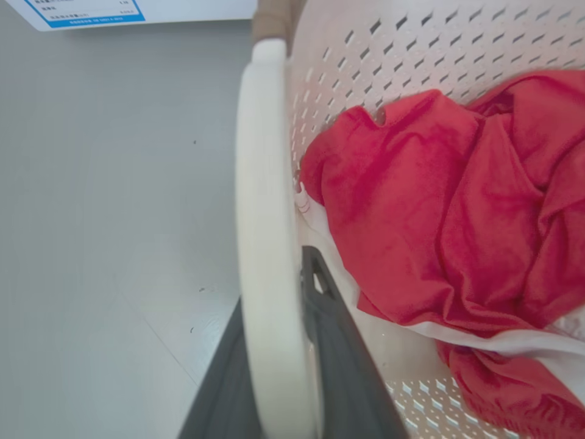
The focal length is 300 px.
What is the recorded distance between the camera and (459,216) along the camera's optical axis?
0.180 metres

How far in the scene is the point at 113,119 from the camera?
0.207 metres

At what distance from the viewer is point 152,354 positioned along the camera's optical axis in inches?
8.14

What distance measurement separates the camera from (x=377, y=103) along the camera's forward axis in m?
0.179

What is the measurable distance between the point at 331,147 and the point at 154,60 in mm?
142

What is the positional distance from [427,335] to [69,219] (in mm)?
249

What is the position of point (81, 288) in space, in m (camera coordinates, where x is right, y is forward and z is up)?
(-0.145, 0.204, -0.047)

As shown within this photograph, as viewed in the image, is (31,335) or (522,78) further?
(31,335)

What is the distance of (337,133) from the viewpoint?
7.28 inches

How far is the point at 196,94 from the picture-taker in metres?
0.211

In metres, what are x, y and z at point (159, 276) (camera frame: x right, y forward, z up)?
(-0.092, 0.208, -0.039)

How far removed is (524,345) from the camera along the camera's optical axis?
14.0 centimetres

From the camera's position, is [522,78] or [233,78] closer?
[522,78]

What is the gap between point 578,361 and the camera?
12.2 centimetres

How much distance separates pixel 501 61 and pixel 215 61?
0.184 metres

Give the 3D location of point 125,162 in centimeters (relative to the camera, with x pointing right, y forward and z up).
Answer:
(-11.7, 20.7, 4.0)

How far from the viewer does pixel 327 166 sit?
19.4cm

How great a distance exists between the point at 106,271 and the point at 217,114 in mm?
134

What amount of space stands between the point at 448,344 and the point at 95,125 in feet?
0.891

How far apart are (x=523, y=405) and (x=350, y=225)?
0.122 m

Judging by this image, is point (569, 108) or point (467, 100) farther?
point (467, 100)
